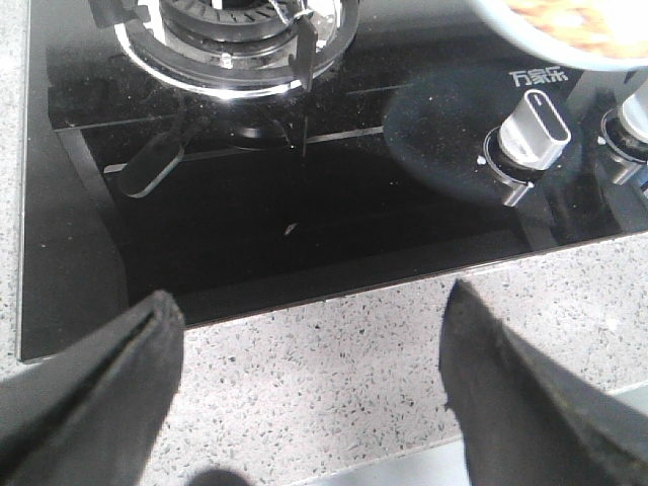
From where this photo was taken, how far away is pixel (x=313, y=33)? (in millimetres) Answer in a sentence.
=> In this image, the depth of pixel (x=313, y=33) is roughly 299 millimetres.
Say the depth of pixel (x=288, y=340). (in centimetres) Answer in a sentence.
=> Pixel (x=288, y=340) appears at a camera distance of 26.5 centimetres.
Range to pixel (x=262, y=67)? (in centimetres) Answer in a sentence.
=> The z-distance from the camera to pixel (x=262, y=67) is 34.9 centimetres.
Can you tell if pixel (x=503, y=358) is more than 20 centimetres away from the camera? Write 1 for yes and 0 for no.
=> 0
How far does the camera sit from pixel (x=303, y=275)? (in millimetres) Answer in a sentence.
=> From the lens, pixel (x=303, y=275) is about 282 millimetres away.
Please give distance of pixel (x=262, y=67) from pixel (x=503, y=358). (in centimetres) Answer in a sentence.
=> Between pixel (x=262, y=67) and pixel (x=503, y=358), the distance is 30.1 centimetres.
